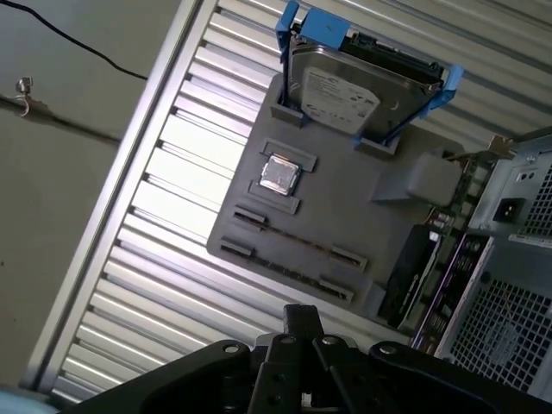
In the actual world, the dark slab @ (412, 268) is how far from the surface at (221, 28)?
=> I'd say 0.312 m.
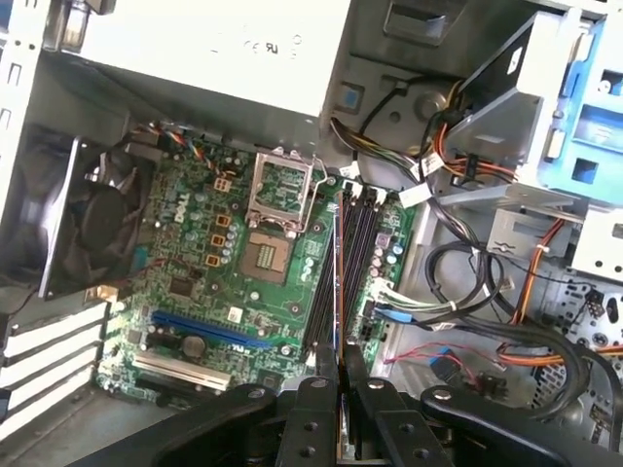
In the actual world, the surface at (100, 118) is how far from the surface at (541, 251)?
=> I'd say 0.335 m.
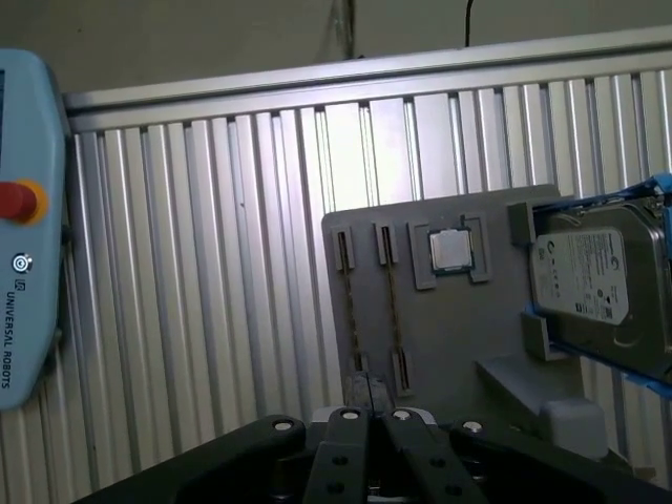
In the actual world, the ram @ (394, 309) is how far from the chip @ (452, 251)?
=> I'd say 0.068 m.
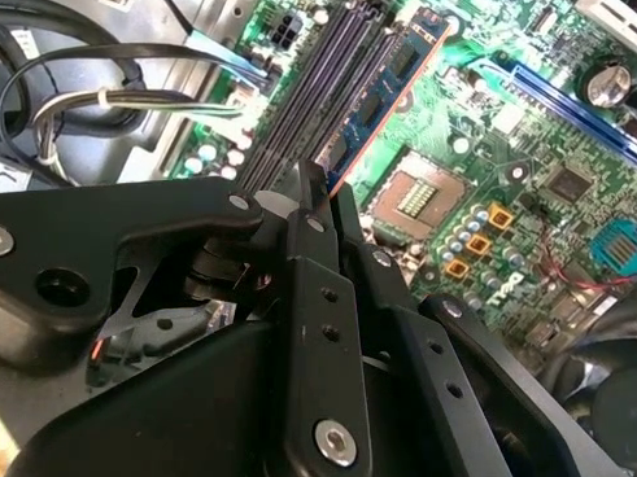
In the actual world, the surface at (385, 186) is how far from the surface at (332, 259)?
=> I'd say 0.161 m.
